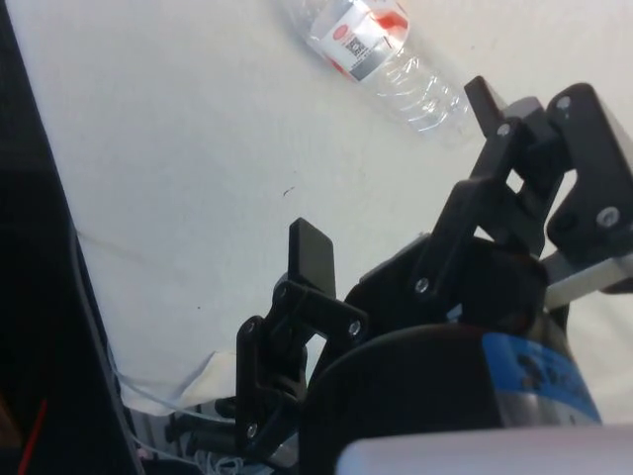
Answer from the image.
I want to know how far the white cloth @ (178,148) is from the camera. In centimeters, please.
58.4 centimeters or so.

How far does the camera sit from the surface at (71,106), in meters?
0.553 meters or so.

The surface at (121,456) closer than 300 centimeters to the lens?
yes

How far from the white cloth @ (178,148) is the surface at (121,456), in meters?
Looks like 0.671 meters.

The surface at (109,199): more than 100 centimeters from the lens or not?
no

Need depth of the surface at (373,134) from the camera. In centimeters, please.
Somewhere near 57.2 centimeters.

